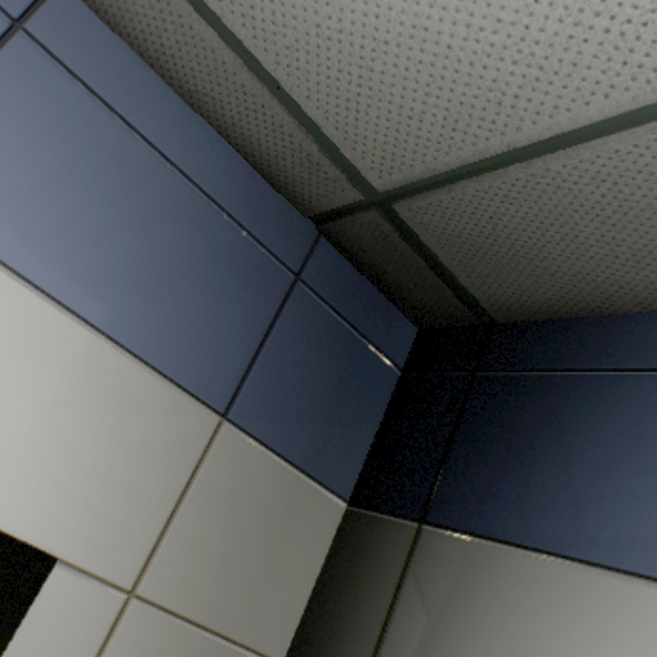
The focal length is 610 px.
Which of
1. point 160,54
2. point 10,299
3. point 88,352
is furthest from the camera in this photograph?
point 160,54

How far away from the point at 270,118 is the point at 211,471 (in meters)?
0.97

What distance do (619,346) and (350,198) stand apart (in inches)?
32.3

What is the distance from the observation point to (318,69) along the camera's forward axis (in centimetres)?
139

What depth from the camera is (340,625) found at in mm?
1722

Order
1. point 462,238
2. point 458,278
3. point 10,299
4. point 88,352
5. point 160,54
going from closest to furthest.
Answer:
point 10,299 < point 88,352 < point 160,54 < point 462,238 < point 458,278

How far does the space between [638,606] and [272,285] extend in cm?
118

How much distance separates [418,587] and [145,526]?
2.40 ft

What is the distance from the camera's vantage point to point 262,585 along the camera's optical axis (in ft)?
5.73

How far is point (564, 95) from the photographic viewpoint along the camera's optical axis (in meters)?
1.22

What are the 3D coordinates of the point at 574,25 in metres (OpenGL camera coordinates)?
(0.42, 0.53, -1.10)

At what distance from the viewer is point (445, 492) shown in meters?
1.76

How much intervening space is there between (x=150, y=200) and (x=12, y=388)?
0.60 meters

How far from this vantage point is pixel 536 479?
1.60m

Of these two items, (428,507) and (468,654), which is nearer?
(468,654)

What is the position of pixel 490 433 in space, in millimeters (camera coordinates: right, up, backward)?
(450, -297, -1778)

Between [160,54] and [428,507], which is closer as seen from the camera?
[160,54]

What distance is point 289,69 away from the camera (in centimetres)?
142

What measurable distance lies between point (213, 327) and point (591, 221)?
3.25ft

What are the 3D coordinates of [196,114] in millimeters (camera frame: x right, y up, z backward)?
(-382, 609, -1691)

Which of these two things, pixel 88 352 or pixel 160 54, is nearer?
pixel 88 352

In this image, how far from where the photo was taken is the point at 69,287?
4.67 ft

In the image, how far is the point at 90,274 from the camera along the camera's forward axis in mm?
1460
